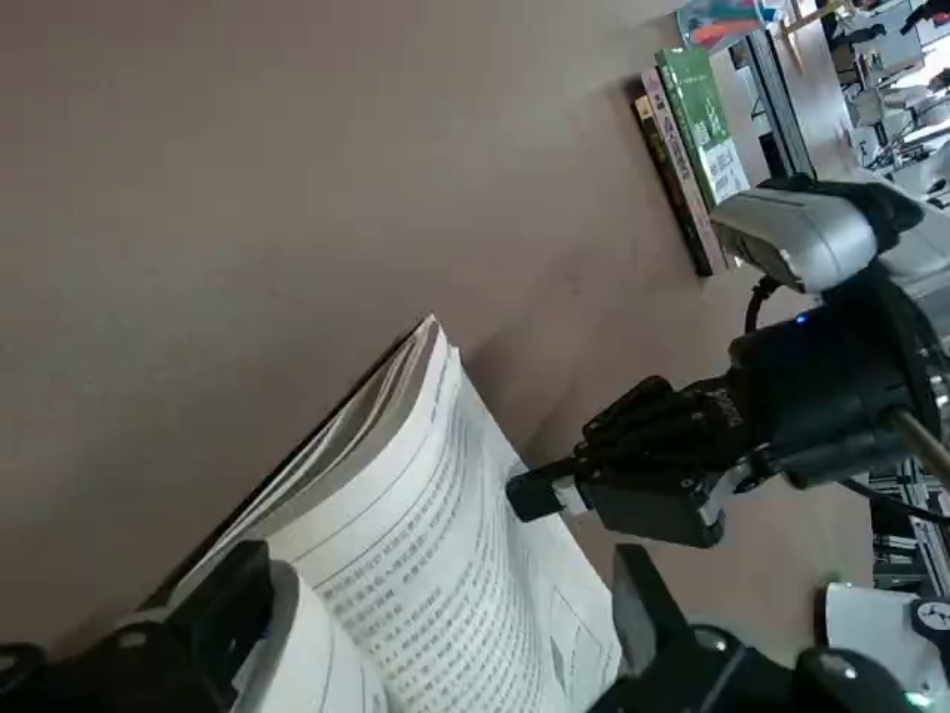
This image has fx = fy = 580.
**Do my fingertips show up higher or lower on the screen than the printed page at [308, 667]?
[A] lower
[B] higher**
[B] higher

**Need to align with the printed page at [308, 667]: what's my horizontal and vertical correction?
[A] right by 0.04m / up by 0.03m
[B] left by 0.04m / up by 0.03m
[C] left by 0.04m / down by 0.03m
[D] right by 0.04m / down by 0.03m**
[C] left by 0.04m / down by 0.03m

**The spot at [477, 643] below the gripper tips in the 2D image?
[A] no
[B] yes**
[B] yes

